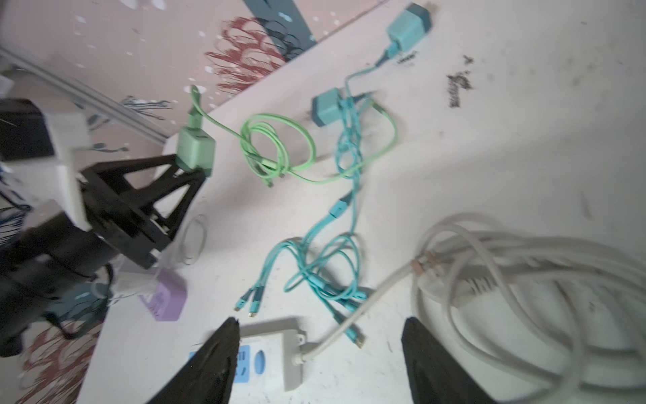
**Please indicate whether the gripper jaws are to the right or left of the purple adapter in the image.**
right

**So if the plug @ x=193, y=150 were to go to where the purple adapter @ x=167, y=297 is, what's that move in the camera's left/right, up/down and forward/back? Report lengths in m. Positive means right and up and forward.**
[-0.129, -0.211, 0.147]

